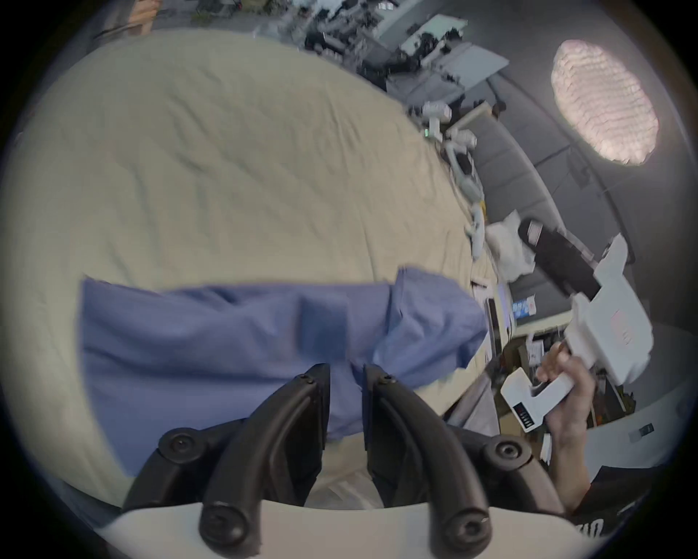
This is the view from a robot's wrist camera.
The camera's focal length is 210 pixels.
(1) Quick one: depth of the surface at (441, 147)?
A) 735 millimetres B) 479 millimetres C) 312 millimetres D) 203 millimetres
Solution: A) 735 millimetres
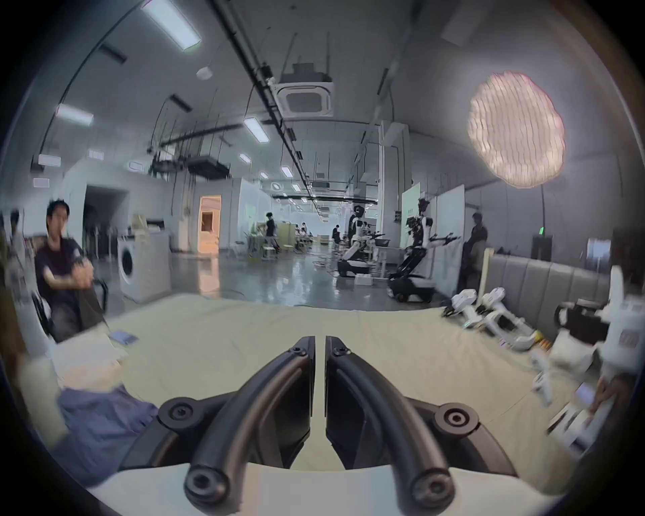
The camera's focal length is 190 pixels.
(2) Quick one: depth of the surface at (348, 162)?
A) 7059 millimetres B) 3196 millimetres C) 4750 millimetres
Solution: A) 7059 millimetres
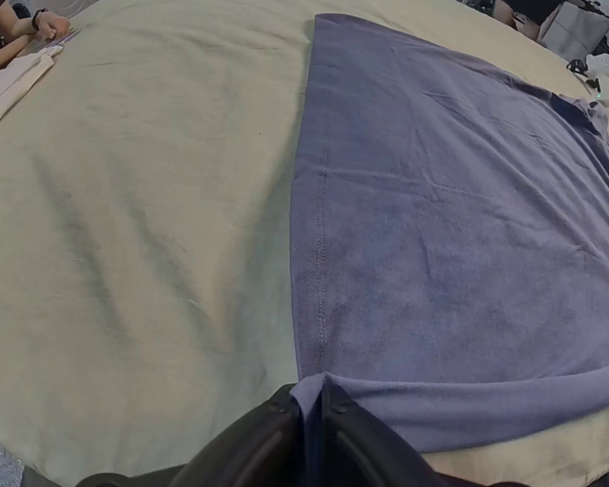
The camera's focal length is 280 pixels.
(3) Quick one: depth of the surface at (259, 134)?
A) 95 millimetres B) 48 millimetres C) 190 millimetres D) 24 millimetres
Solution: C) 190 millimetres
